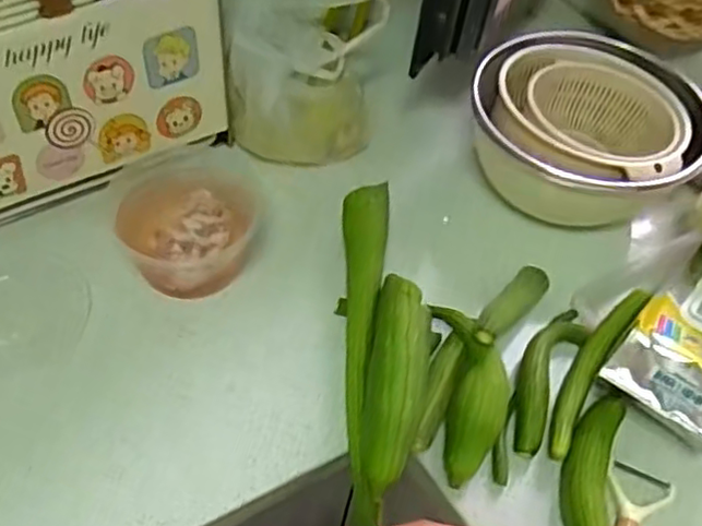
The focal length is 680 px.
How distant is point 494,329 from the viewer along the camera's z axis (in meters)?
0.67

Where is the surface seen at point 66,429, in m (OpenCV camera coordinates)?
(-0.283, 0.166, 0.629)

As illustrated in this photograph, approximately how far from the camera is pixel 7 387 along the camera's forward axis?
650 mm

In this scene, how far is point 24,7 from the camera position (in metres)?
0.65

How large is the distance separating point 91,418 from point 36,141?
0.31 metres

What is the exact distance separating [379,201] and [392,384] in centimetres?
24.0

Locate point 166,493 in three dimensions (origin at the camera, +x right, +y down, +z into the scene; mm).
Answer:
(-171, 214, 593)

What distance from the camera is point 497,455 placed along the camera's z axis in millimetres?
643

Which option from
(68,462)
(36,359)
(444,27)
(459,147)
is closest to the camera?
(68,462)

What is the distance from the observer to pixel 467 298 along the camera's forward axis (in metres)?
0.77

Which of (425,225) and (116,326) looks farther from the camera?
(425,225)

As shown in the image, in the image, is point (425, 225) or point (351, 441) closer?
point (351, 441)

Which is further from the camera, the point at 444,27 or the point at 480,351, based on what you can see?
the point at 444,27

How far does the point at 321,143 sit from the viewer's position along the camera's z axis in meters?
0.88

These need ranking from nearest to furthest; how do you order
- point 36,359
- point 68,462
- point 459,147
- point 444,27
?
point 68,462 → point 36,359 → point 444,27 → point 459,147

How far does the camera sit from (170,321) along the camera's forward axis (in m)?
0.71

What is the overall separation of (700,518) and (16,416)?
65.2 centimetres

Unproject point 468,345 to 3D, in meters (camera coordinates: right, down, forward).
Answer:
(0.112, 0.084, 0.686)

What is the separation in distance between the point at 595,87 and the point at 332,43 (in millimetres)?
314

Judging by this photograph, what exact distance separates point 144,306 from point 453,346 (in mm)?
332

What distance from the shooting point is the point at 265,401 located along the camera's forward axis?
66.9 centimetres

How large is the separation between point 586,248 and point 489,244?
0.11m

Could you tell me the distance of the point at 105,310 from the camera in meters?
0.72
